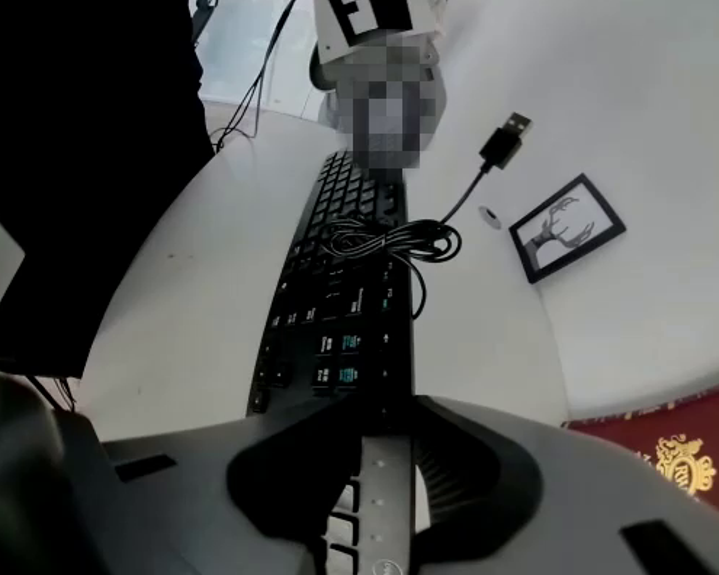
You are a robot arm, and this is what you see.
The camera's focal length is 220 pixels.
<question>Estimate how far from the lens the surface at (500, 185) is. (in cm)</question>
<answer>51.2</answer>
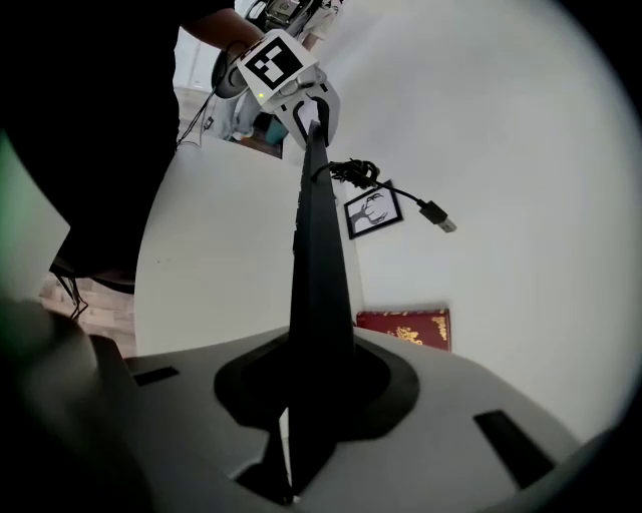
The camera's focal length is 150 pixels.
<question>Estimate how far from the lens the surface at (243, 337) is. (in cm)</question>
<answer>26.5</answer>
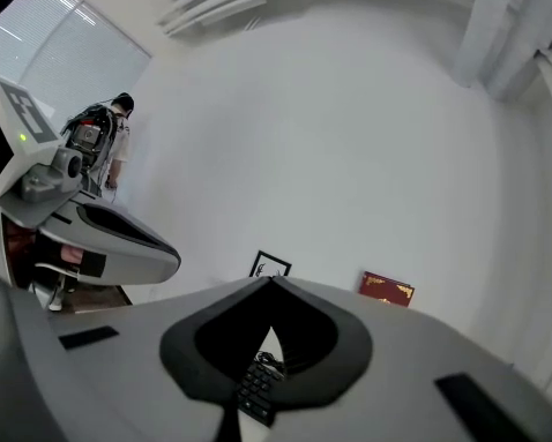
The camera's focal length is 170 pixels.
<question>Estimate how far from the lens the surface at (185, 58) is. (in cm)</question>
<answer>133.6</answer>
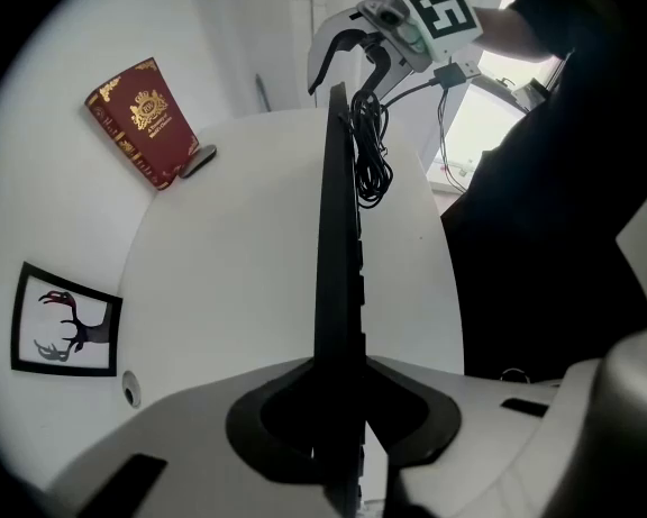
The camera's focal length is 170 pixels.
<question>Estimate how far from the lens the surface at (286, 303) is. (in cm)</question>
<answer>19.8</answer>
